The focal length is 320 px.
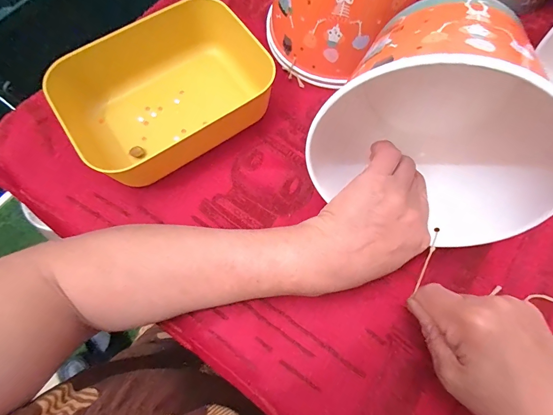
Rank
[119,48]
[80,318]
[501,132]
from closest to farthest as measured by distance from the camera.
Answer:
[80,318]
[501,132]
[119,48]

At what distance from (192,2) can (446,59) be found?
26.6 cm

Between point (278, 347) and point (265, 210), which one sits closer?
point (278, 347)

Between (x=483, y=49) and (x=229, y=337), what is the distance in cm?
27.3

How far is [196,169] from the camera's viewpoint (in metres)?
0.326

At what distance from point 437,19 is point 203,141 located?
0.209 metres

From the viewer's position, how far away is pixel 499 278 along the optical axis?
29.3 cm

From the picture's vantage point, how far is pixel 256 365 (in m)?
0.272

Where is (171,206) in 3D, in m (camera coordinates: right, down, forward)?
(-0.106, -0.001, 0.318)

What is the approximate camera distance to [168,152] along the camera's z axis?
0.278 meters

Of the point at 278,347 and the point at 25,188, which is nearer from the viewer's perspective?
the point at 278,347

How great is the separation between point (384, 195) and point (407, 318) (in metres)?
0.117

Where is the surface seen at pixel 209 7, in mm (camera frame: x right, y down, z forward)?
(-69, -202, 323)

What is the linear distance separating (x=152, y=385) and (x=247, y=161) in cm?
21.5

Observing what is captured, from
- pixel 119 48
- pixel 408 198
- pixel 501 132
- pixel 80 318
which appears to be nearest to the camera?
pixel 80 318

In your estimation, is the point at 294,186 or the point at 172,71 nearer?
the point at 294,186

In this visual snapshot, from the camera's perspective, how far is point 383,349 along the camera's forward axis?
273 millimetres

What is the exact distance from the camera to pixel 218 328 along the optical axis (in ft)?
0.917

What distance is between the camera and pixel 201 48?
348 mm

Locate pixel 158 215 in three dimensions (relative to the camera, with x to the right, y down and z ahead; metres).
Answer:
(-0.117, 0.008, 0.316)

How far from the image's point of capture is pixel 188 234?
248mm

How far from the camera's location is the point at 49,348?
210 mm

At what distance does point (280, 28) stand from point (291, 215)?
20.3cm
